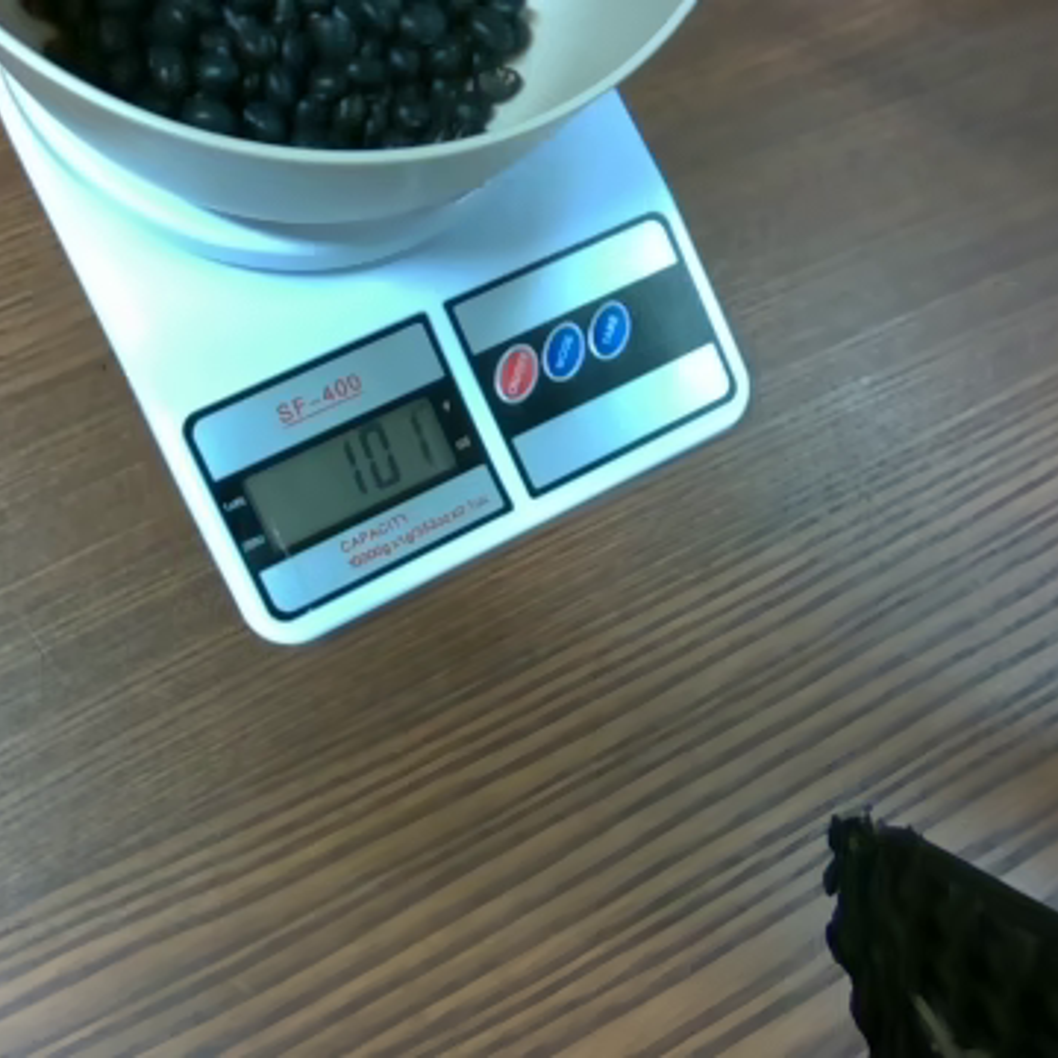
Q1. Quick check: the display at (386, 456) wider than 0.05 meters? (yes/no)
A1. No

Q2. Looking at this picture, how long is the display at (386, 456)? In m, please. Reply in plain English.
A2. Somewhere around 0.052 meters.

Q3. Hey, which is nearer the camera, the bean-filled bowl at (307, 113) or the display at (386, 456)? Reply in plain English.
A3. The bean-filled bowl is closest.

